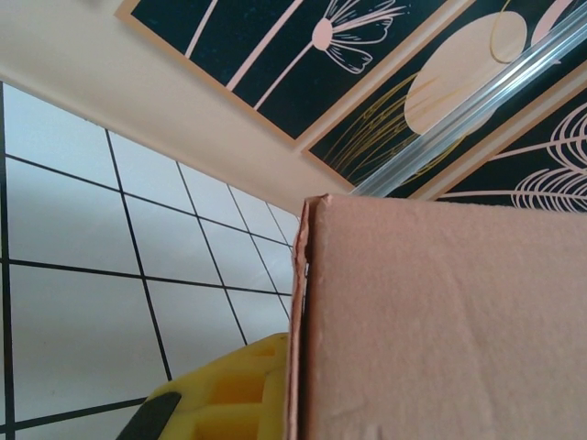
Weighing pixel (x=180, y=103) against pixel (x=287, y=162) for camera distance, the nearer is pixel (x=180, y=103).
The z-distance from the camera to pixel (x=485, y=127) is 735 millimetres.
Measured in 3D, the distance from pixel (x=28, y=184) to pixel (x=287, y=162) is 421 millimetres.
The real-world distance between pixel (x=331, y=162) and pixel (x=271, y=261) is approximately 275 millimetres.
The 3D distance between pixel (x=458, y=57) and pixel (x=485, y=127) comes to 183 millimetres.
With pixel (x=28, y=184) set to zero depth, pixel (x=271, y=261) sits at 236 millimetres.
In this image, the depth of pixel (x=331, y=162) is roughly 700 millimetres.
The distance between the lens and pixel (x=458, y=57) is 620 millimetres.
